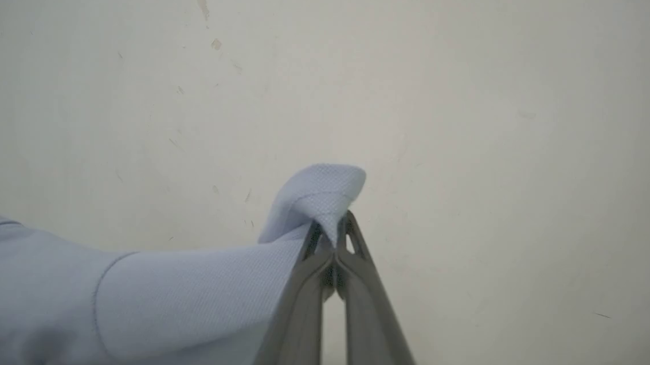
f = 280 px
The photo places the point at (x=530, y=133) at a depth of 41.2 cm.
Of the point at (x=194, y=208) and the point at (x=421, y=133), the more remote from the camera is the point at (x=194, y=208).
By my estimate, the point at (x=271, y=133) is 47.9 cm from the camera.
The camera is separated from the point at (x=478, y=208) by 45.3 cm.
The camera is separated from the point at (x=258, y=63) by 46.0 cm.
